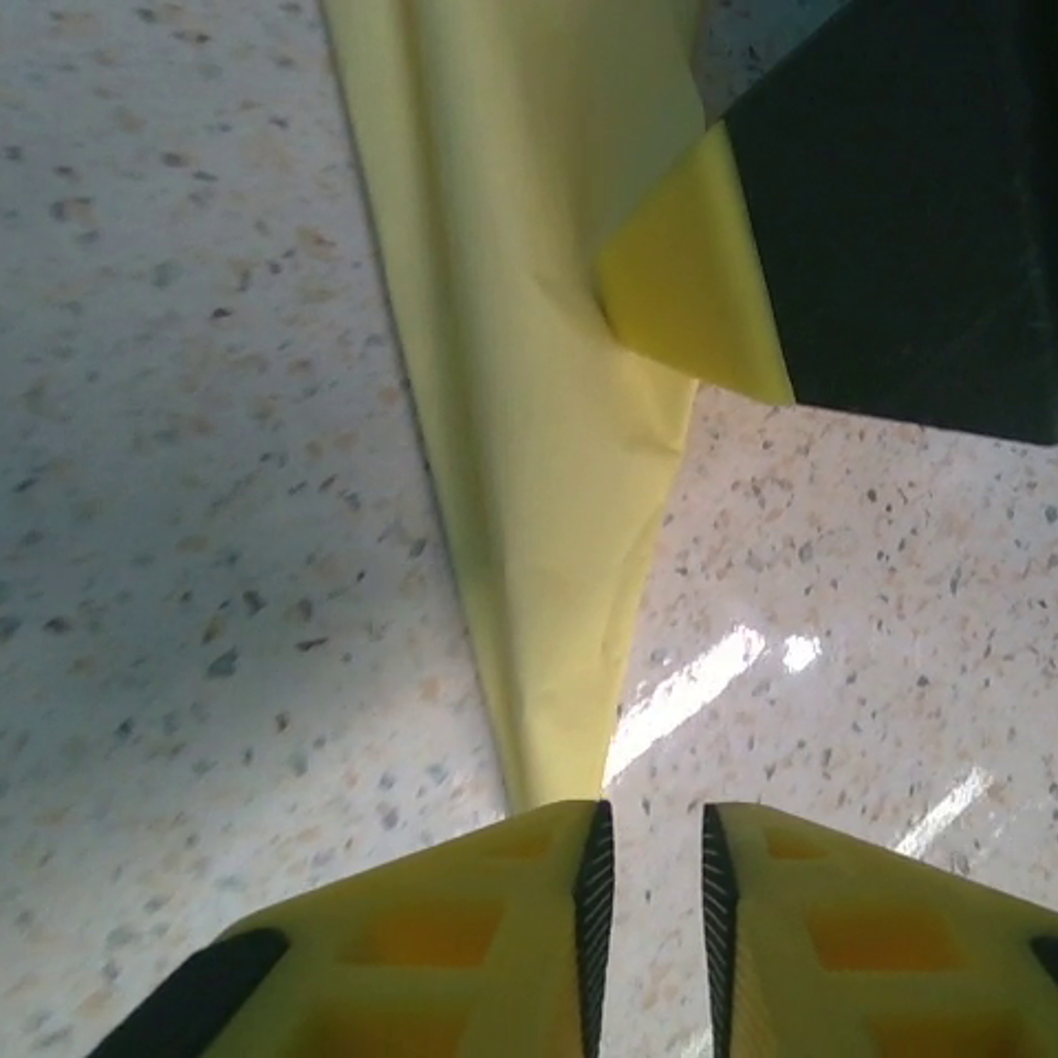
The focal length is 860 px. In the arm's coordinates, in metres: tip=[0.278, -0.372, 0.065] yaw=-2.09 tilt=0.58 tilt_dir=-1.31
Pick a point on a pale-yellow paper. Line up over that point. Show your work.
Pale-yellow paper: pixel (516, 122)
Spot straight below the gripper: (526, 718)
Gap right in the image ≈ -0.002 m
Gap up in the image ≈ 0.092 m
Image right, in the arm's axes = (cos(yaw), sin(yaw)) = (cos(-2.09), sin(-2.09)) = (-0.496, -0.868)
Image up, in the arm's axes = (-sin(yaw), cos(yaw)) = (0.868, -0.496)
Move = gap right × image right + gap up × image up = -0.002 × (-0.496, -0.868) + 0.092 × (0.868, -0.496) = (0.081, -0.044) m
Target = tip + move = (0.278, -0.372) + (0.081, -0.044) = (0.359, -0.416) m
Length of the move = √(0.081² + (-0.044)²) = 0.092 m
Lined up already (within 0.02 m)? 0.092 ≥ 0.02, so no
